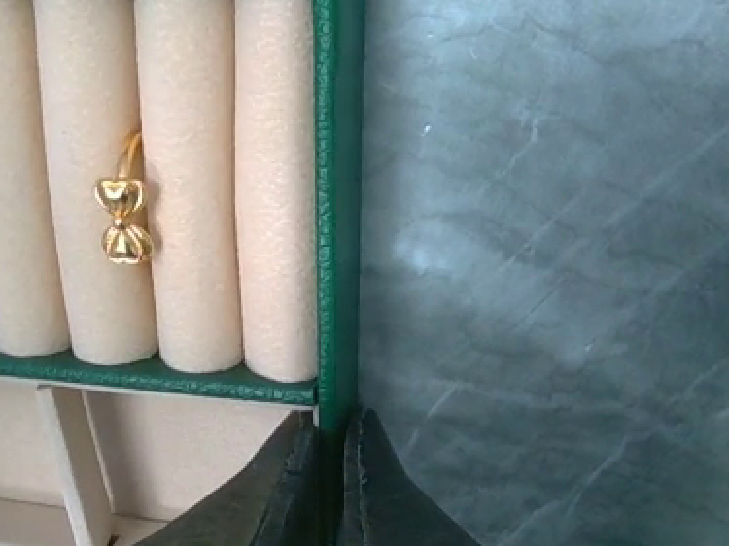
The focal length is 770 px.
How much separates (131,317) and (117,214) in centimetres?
1.9

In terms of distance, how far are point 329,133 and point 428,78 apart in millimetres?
23

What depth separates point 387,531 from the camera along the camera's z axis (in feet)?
0.28

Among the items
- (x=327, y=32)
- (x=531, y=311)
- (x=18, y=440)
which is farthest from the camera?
(x=18, y=440)

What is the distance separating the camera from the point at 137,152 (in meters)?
0.12

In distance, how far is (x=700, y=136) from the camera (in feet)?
0.41

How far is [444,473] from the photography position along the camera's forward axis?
15.0 centimetres

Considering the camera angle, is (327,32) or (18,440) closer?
(327,32)

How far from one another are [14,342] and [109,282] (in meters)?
0.02

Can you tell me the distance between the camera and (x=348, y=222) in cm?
13.0

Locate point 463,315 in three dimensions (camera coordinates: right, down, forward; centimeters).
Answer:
(1.8, 0.8, 14.1)

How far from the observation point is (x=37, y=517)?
16.1 centimetres

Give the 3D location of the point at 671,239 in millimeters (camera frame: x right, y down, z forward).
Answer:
(52, -6, 130)

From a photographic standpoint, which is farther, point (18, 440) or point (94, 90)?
point (18, 440)

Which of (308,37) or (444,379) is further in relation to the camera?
(444,379)

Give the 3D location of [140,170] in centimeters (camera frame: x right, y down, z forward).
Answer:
(-3.6, -1.7, 12.5)

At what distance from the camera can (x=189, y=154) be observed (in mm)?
121

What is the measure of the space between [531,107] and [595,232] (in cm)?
2.4

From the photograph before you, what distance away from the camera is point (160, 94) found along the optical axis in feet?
0.39

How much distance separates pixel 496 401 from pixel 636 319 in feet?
0.10

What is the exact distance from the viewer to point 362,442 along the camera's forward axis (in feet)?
0.39

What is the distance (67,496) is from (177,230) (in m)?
0.06

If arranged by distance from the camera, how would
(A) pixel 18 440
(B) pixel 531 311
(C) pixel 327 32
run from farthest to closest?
(A) pixel 18 440
(B) pixel 531 311
(C) pixel 327 32
